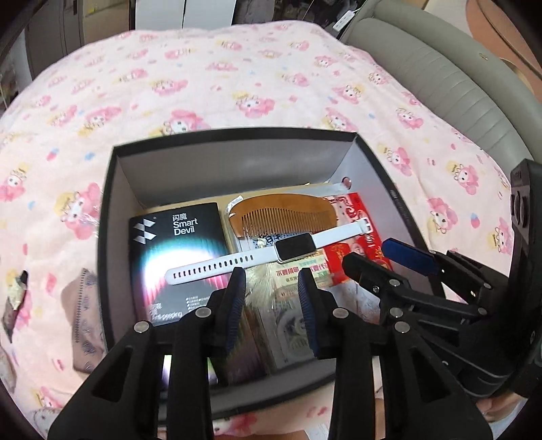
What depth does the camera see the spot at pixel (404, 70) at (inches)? roughly 23.0 inches
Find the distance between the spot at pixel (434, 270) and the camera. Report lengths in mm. roughly 125 millimeters
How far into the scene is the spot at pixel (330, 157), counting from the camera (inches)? roughly 10.9 inches
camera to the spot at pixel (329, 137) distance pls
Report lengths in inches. roughly 9.5 inches
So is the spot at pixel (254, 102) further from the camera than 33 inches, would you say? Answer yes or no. no
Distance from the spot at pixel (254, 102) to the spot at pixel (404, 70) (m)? roughly 0.777 meters
